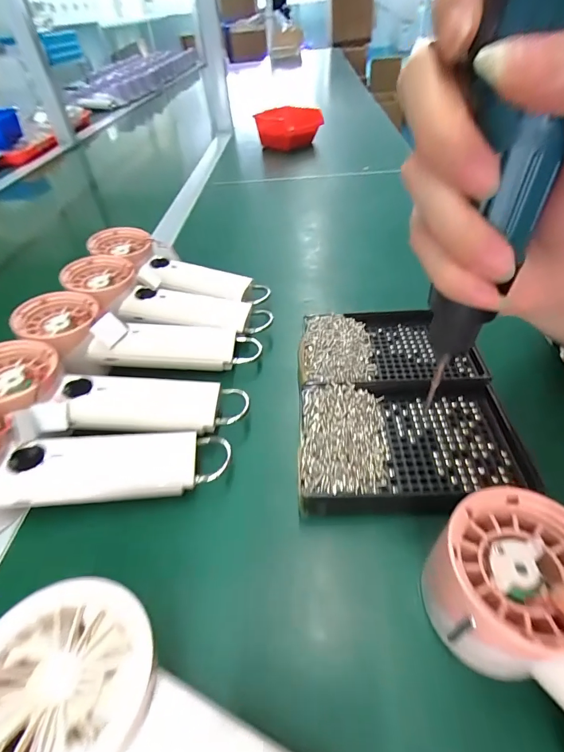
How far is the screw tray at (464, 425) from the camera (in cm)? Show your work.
Edge pixels: (298, 482), (542, 482)
Real size ≈ 17.6 cm
Size in the image = 542 - 298 = 244 px
Focal length ≈ 380 px
Distance from the camera = focal length · real size / size in the image = 380 · 17.6 / 244 = 27.4 cm
